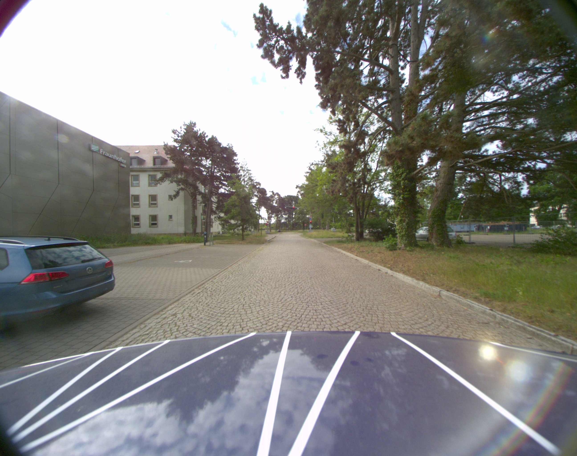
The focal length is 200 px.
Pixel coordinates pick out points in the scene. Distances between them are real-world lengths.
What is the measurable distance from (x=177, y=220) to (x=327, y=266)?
33.3m

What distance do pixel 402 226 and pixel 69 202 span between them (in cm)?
2418

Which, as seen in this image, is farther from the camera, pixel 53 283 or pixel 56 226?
pixel 56 226

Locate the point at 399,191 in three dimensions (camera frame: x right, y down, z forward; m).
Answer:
(5.25, -1.83, 9.65)

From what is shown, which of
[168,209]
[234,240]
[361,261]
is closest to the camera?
[361,261]

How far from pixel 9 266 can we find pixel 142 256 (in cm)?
1032

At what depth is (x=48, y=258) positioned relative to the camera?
11.1ft

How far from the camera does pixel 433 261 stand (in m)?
7.45

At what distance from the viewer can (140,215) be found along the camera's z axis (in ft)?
113

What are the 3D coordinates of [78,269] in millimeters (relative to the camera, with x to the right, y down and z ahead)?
(-3789, 712, 3638)

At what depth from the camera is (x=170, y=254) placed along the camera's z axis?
45.0 ft

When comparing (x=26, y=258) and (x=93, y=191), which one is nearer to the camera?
(x=26, y=258)

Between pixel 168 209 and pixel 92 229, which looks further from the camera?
pixel 168 209

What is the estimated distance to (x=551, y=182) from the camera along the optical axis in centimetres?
1051

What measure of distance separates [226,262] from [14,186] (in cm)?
1524

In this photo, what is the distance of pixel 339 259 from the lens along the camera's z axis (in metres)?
10.5

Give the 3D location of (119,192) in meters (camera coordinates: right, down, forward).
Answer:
(-17.79, -3.89, 21.20)

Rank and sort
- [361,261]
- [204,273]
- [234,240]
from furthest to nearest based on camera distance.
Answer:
1. [234,240]
2. [361,261]
3. [204,273]

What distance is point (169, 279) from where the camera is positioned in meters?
7.02

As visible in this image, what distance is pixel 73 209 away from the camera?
1657 cm

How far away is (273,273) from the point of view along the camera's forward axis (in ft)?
25.0

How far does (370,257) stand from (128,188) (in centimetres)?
2565

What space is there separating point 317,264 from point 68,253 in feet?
24.9
